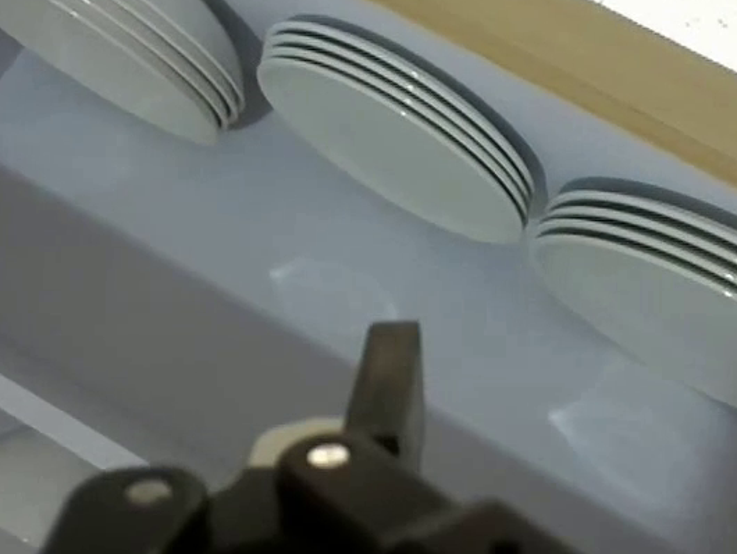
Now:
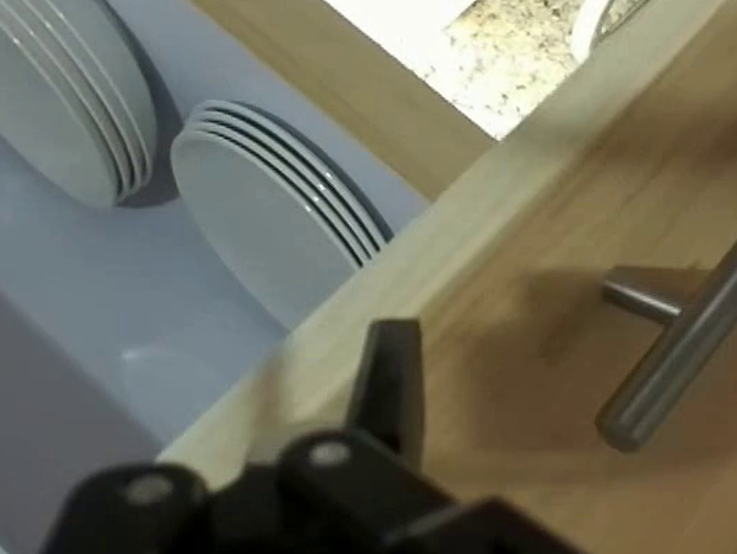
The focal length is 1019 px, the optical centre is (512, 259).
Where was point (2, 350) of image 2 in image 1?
[160, 297]
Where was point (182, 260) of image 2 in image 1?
[296, 170]
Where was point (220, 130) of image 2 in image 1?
[297, 53]
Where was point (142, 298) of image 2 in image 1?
[270, 216]
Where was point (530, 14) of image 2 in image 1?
out of view
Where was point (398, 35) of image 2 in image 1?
out of view
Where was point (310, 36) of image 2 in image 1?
out of view
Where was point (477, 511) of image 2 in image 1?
on the gripper
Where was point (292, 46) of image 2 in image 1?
out of view
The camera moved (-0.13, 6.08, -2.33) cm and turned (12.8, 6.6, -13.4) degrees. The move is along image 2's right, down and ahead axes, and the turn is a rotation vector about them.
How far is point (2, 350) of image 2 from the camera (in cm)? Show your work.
In image 1: (160, 297)
Lens distortion: small
Without the rotation = (160, 297) rotated by (-12.8, -6.6, 13.4) degrees = (-15, 432)
Disparity in y = 432 - 350 = 82 px
Pixels from centre = 432 - 259 = 173 px
Depth = (focal length * move down - pixels from centre * move ahead) / disparity = (1019 * 6.08 - 173 * (-2.33)) / 82 = (6195.52 - (-403.09)) / 82 = 6598.61 / 82 = 80.5 cm
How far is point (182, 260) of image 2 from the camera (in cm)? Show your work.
In image 1: (296, 170)
Lens distortion: small
Without the rotation = (296, 170) rotated by (-12.8, -6.6, 13.4) degrees = (171, 334)
Disparity in y = 334 - 260 = 74 px
Pixels from centre = 334 - 259 = 75 px
Depth = (focal length * move down - pixels from centre * move ahead) / disparity = (1019 * 6.08 - 75 * (-2.33)) / 74 = (6195.52 - (-174.75)) / 74 = 6370.27 / 74 = 86.1 cm
